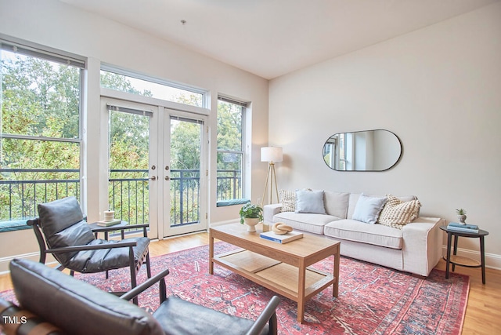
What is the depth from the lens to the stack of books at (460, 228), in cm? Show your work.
Edge pixels: (446, 226), (479, 229)
Real span across the view ≈ 33.0 cm
Apparent span = √((479 - 446)² + (229 - 226)²) = 33 px
Focal length ≈ 240 px
Depth = focal length × real span / apparent span = 240 × 33.0 / 33 = 240.0 cm
